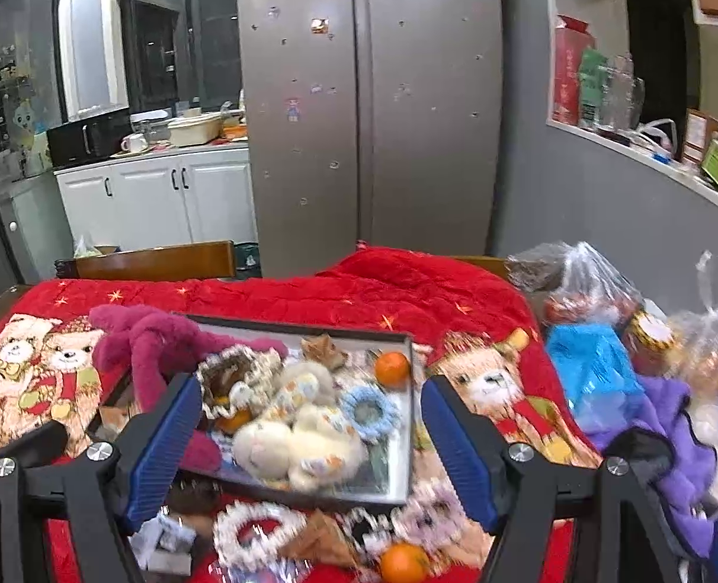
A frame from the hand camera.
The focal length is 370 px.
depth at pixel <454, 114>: 1100 mm
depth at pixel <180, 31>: 1549 mm
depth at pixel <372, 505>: 246 mm
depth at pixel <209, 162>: 1558 mm
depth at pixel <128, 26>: 1469 mm
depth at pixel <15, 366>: 349 mm
